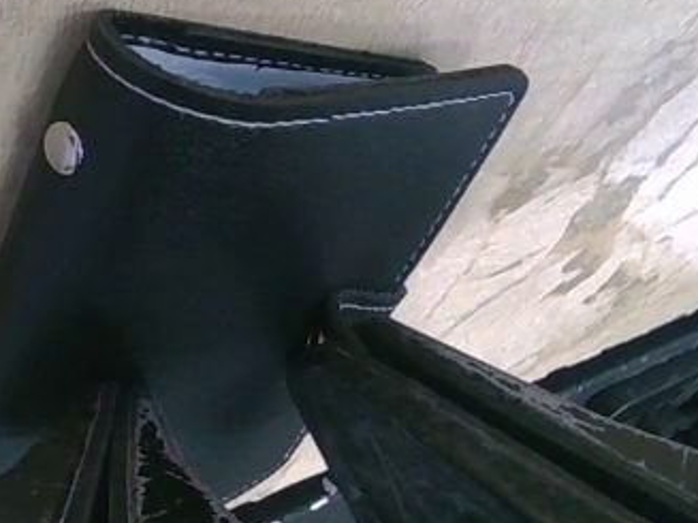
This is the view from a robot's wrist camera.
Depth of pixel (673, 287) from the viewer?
Its depth is about 345 millimetres.
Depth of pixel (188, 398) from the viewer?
Its depth is about 155 millimetres.
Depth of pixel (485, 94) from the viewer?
Its depth is about 144 millimetres.
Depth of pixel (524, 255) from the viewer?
Its depth is about 245 millimetres.
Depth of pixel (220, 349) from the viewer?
Its depth is about 150 millimetres.
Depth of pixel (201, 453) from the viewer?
Its depth is about 171 millimetres.
